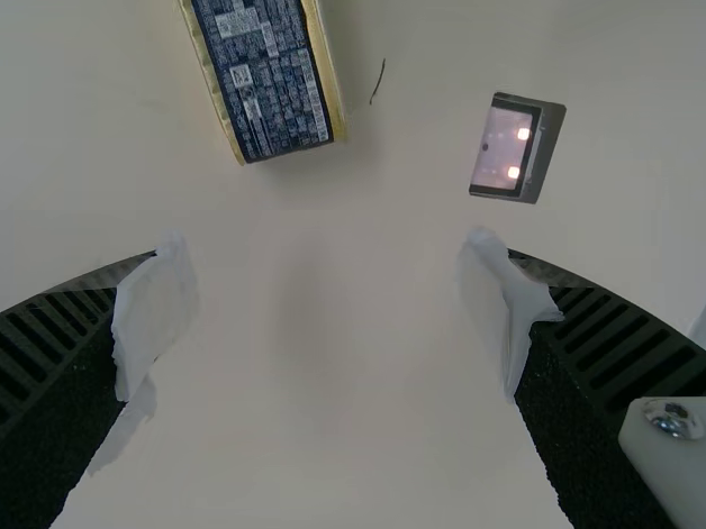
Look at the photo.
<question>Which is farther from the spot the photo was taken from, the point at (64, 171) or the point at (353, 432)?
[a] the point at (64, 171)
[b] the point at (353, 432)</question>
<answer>b</answer>
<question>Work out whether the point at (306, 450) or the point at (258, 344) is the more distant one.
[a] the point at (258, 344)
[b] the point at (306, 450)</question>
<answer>b</answer>
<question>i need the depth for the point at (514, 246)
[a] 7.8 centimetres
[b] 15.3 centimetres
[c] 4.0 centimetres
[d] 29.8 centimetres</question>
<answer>d</answer>
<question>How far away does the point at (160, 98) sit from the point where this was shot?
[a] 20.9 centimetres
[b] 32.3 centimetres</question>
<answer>a</answer>
